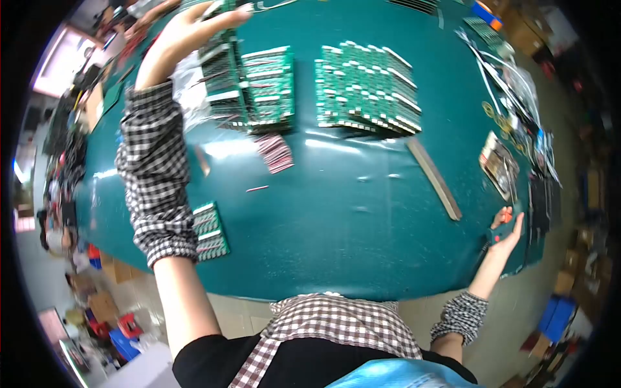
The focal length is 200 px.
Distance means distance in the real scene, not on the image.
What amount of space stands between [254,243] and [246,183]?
13.1 centimetres

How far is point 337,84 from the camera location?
1.124ft

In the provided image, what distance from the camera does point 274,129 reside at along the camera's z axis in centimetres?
40.2

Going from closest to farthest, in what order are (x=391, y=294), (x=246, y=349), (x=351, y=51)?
1. (x=246, y=349)
2. (x=351, y=51)
3. (x=391, y=294)

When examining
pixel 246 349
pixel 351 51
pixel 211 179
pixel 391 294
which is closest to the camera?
pixel 246 349

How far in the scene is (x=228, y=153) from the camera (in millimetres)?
420

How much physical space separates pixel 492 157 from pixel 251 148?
59.4 centimetres

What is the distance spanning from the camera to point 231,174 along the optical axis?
41.6 cm

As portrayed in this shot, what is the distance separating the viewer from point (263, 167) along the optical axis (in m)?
0.410

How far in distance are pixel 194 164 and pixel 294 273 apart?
0.357m

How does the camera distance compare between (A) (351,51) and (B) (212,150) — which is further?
(B) (212,150)

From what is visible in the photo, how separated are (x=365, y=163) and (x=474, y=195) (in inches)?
11.10

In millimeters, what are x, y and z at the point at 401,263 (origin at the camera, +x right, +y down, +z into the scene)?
(181, 142, 380)

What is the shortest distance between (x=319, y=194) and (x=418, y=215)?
0.214m

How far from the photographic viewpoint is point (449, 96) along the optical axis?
368mm

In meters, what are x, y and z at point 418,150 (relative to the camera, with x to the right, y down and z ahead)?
(0.212, -0.097, 0.366)

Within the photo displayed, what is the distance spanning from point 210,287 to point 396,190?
0.489m

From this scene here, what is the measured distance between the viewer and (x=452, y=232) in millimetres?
366

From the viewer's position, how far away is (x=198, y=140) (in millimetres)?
427

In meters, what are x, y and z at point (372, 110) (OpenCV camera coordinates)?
(0.102, -0.160, 0.331)

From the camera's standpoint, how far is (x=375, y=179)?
393mm

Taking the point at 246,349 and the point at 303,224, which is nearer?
the point at 246,349

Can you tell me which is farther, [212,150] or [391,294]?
[212,150]
